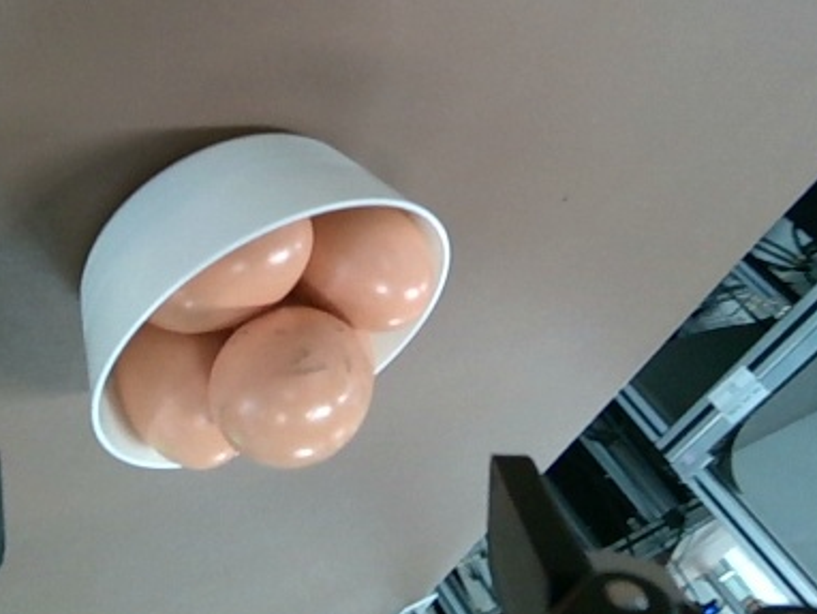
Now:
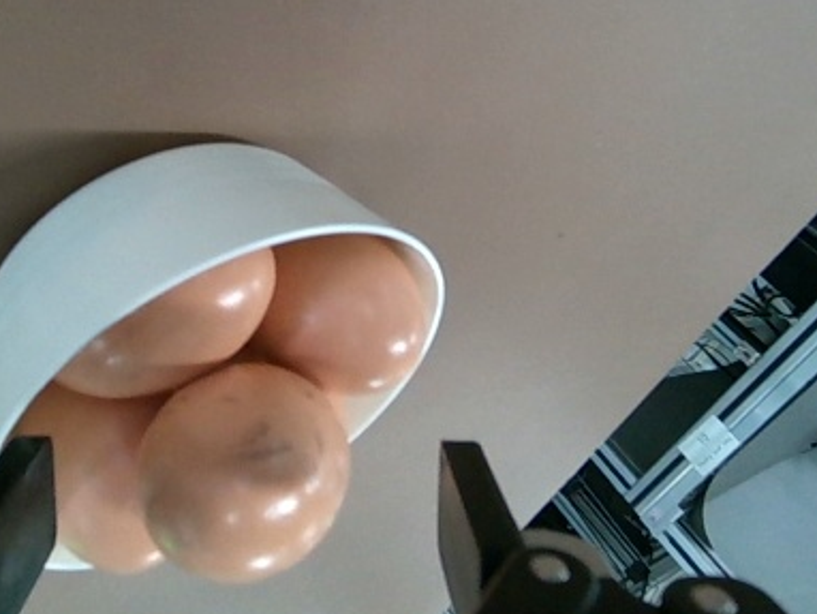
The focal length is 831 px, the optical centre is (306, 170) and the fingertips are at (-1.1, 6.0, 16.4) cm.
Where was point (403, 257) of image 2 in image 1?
[416, 224]
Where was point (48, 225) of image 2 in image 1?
[135, 202]
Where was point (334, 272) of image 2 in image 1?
[360, 235]
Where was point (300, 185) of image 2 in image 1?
[333, 167]
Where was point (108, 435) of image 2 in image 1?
[187, 361]
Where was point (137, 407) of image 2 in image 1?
[210, 339]
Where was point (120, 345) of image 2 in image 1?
[194, 294]
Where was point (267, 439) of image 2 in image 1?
[308, 360]
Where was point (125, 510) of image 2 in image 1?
[201, 417]
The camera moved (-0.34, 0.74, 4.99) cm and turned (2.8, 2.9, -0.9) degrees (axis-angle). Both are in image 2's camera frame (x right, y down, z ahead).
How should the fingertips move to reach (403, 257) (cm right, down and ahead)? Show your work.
In image 1: (416, 224)
Lens distortion: small
Corrected for the turn = (416, 224) rotated by (-2.8, -2.9, 0.9) degrees = (373, 266)
Shift in x = 373 − 403 = -30 px
Pixels from centre = 373 − 306 = 67 px
Depth = (focal length × move right − pixels from centre × move ahead) / shift = (831 × (-0.34) − 67 × 4.99) / (-30) = (-282.54 − 334.33) / (-30) = -616.87 / (-30) = 20.6 cm
Right of the camera = (x − centre x) × depth / focal length = (403 − 306) × 20.6 / 831 = 2.4 cm
Down from the camera = (y − centre y) × depth / focal length = (257 − 170) × 20.6 / 831 = 2.2 cm
From the fingertips = (right, down, depth) − fingertips = (2.4, 2.2, 20.6) − (-1.1, 6.0, 16.4) = (3.5, -3.8, 4.2) cm
Between the fingers? no
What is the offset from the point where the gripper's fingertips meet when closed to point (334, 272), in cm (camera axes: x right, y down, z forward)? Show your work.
In image 1: (360, 235)
Lens distortion: small
Corrected for the turn = (360, 235) rotated by (-2.8, -2.9, 0.9) degrees = (317, 276)
Shift in x = 317 − 334 = -17 px
Pixels from centre = 317 − 306 = 11 px
Depth = (focal length × move right − pixels from centre × move ahead) / shift = (831 × (-0.34) − 11 × 4.99) / (-17) = (-282.54 − 54.89) / (-17) = -337.43 / (-17) = 19.8 cm
Right of the camera = (x − centre x) × depth / focal length = (334 − 306) × 19.8 / 831 = 0.7 cm
Down from the camera = (y − centre y) × depth / focal length = (272 − 170) × 19.8 / 831 = 2.4 cm
From the fingertips = (right, down, depth) − fingertips = (0.7, 2.4, 19.8) − (-1.1, 6.0, 16.4) = (1.8, -3.6, 3.4) cm
Between the fingers? no
